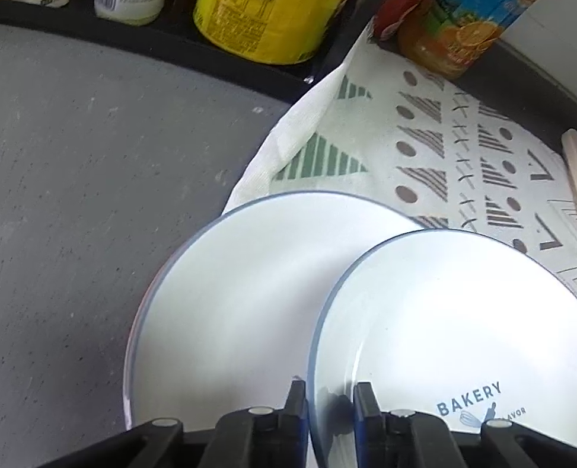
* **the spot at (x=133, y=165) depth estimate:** 24.0 centimeters
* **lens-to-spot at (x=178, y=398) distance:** 16.0 centimeters
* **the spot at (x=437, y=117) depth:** 36.7 centimeters
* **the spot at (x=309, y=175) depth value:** 27.6 centimeters
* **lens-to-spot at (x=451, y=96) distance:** 38.6 centimeters
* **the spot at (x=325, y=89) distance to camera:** 26.6 centimeters
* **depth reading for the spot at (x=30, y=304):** 18.6 centimeters
